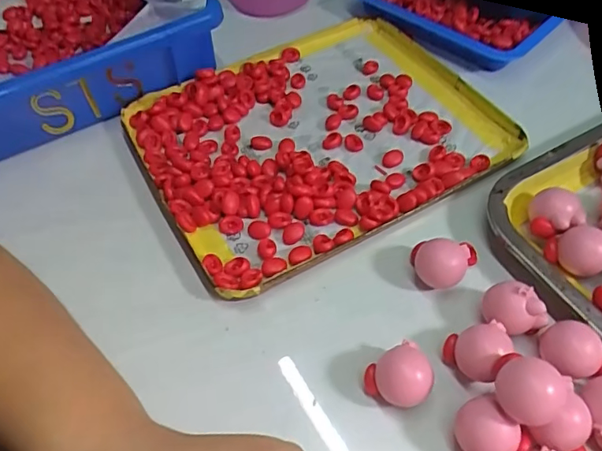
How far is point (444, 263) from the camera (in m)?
0.289
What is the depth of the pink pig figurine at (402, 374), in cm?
26.7
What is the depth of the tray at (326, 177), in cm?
37.9
